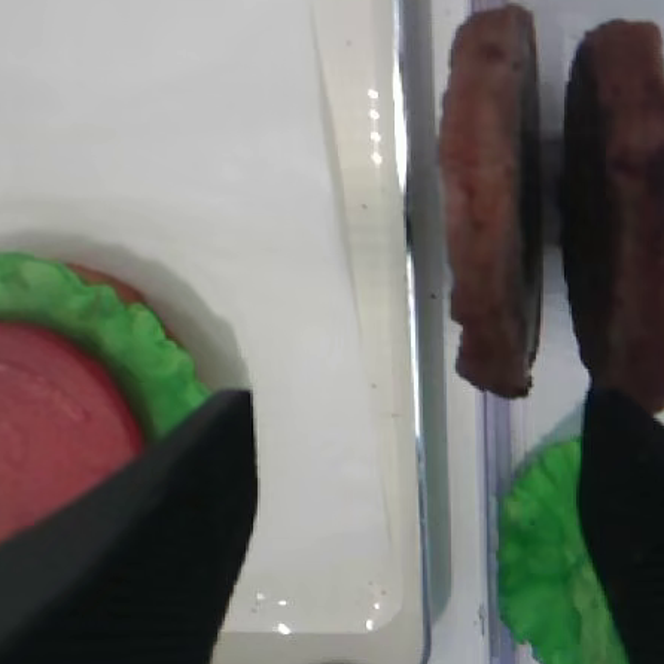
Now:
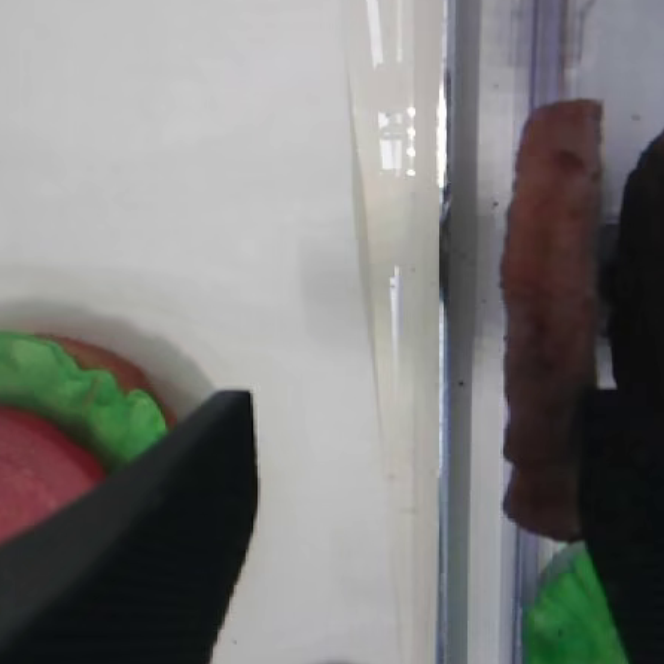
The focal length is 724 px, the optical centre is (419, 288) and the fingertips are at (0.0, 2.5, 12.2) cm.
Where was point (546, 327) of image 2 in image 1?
[474, 192]
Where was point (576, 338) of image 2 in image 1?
[502, 201]
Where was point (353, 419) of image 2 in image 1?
[335, 331]
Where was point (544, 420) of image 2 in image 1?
[479, 276]
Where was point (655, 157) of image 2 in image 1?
[580, 60]
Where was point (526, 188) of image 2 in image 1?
[457, 78]
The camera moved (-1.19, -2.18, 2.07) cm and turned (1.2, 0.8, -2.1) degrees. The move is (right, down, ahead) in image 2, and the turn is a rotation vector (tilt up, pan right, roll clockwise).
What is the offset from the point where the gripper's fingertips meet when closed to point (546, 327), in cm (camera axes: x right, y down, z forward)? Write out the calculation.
Match in image 1: (474, 192)
Lens distortion: small
With the camera's turn undone = (474, 192) rotated by (-1.2, -0.8, 2.1) degrees = (467, 209)
Shift in y = 209 - 327 = -118 px
Pixels from centre = 209 - 288 = -79 px
Depth = (focal length * move down - pixels from centre * move ahead) / shift = (724 * (-2.18) - (-79) * 2.07) / (-118) = (-1578.32 - (-163.53)) / (-118) = -1414.79 / (-118) = 12.0 cm
Right of the camera = (x - centre x) * depth / focal length = (546 - 419) * 12.0 / 724 = 2.1 cm
Down from the camera = (y - centre y) * depth / focal length = (327 - 288) * 12.0 / 724 = 0.6 cm
Offset = (right, down, depth) - fingertips = (2.1, 0.6, 12.0) - (0.0, 2.5, 12.2) = (2.1, -1.9, -0.2) cm
Would the fingertips close on that exact spot? no
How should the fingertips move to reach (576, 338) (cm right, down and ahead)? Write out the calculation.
Match in image 1: (502, 201)
Lens distortion: small
With the camera's turn undone = (502, 201) rotated by (-1.2, -0.8, 2.1) degrees = (494, 219)
Shift in y = 219 - 338 = -119 px
Pixels from centre = 219 - 288 = -69 px
Depth = (focal length * move down - pixels from centre * move ahead) / shift = (724 * (-2.18) - (-69) * 2.07) / (-119) = (-1578.32 - (-142.83)) / (-119) = -1435.49 / (-119) = 12.1 cm
Right of the camera = (x - centre x) * depth / focal length = (576 - 419) * 12.1 / 724 = 2.6 cm
Down from the camera = (y - centre y) * depth / focal length = (338 - 288) * 12.1 / 724 = 0.8 cm
Offset = (right, down, depth) - fingertips = (2.6, 0.8, 12.1) - (0.0, 2.5, 12.2) = (2.6, -1.7, -0.1) cm
Would the fingertips close on that exact spot? maybe
